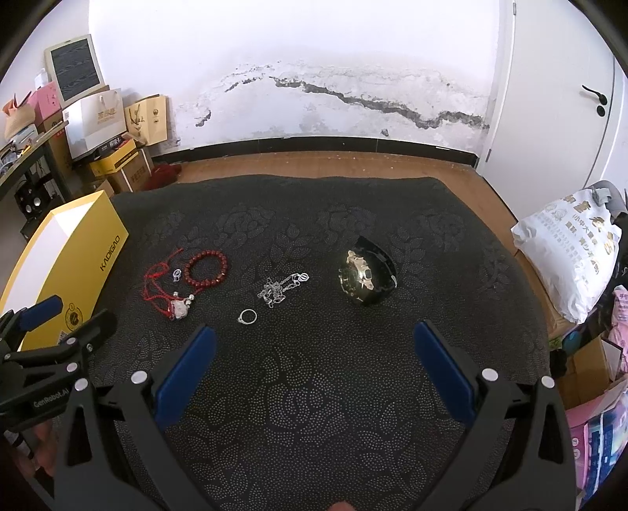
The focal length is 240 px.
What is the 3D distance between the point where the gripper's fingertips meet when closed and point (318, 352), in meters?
0.120

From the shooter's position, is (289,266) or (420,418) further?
(289,266)

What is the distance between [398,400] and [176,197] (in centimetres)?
50.5

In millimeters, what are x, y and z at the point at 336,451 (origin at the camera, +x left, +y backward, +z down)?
(-19, -165, 175)

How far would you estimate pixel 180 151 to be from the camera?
1453mm

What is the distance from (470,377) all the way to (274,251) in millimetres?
287

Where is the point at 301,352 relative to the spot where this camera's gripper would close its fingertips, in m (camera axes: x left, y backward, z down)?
(0.015, -0.104, 0.060)

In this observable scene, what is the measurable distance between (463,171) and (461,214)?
1.409m

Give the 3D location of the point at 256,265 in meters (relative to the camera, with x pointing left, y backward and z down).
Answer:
(0.077, -0.309, 0.010)

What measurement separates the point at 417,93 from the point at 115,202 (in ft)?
5.358

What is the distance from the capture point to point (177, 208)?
400 millimetres

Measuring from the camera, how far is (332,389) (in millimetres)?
206

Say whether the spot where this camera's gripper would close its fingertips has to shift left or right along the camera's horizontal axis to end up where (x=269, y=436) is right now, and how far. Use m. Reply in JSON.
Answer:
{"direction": "left", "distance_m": 0.043}

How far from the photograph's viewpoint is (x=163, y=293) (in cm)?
27.5

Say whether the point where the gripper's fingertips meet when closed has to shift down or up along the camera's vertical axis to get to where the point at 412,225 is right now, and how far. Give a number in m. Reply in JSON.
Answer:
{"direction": "up", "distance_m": 0.088}

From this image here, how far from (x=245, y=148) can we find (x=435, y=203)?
1449 mm

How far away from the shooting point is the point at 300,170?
52.98 inches

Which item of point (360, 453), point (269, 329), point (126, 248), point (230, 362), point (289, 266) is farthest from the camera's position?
point (126, 248)

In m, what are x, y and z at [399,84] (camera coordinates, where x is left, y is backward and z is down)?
(-0.520, -1.140, -1.072)

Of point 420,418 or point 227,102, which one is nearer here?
point 420,418

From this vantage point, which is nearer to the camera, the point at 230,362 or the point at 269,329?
the point at 230,362

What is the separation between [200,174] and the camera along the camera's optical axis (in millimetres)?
1385

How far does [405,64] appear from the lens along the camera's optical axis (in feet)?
3.375

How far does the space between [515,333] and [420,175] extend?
4.322 ft

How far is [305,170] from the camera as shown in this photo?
1.345m

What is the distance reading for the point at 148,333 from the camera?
236 mm

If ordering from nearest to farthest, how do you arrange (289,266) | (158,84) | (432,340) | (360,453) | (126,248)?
(432,340), (360,453), (289,266), (126,248), (158,84)
